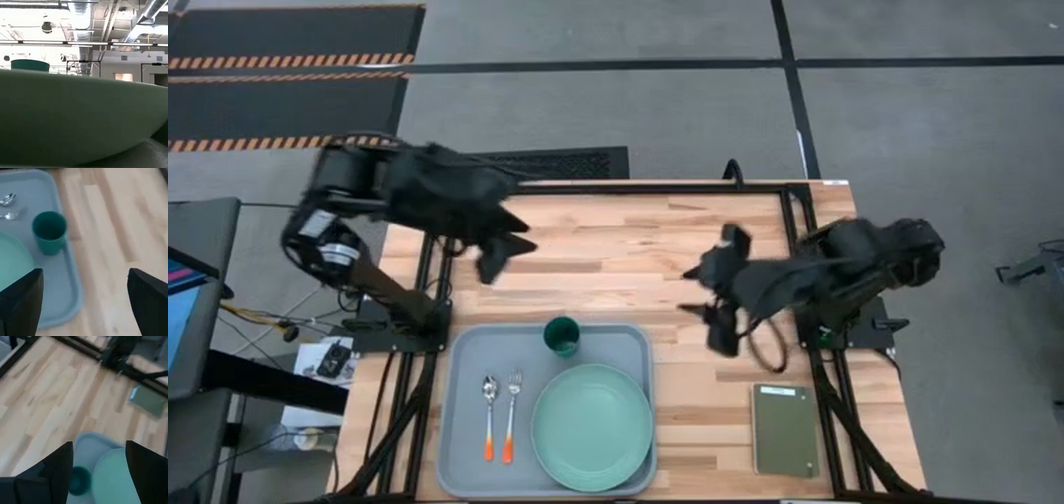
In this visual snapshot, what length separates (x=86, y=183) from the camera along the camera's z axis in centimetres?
67.2

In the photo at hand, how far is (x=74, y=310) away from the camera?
0.49 metres

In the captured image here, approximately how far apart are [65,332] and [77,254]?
7.66 inches

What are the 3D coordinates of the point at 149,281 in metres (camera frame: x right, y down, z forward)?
(0.026, 0.012, 0.089)

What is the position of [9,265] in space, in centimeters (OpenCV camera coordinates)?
(-18.6, 3.2, 51.3)

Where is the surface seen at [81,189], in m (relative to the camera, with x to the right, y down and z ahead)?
(-0.009, -0.199, 0.659)

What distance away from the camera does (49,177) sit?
2.087ft

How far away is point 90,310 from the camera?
1.644 feet

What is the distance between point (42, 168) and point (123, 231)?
0.34m

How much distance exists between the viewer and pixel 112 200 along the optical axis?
65.7 centimetres

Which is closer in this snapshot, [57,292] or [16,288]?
[16,288]

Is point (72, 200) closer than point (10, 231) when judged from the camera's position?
No

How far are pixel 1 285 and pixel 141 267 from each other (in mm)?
357

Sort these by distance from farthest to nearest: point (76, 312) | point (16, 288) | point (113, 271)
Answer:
1. point (113, 271)
2. point (76, 312)
3. point (16, 288)

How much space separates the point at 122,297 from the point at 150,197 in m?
0.35

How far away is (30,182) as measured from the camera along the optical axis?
639 millimetres

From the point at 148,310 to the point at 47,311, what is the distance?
427mm

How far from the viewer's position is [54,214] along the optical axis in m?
0.49

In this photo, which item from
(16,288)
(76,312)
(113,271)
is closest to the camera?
(16,288)

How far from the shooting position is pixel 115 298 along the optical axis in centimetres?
52.3

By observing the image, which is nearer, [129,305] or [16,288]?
[16,288]

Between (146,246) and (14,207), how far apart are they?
1.277ft

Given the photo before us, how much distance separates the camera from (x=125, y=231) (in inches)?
24.10
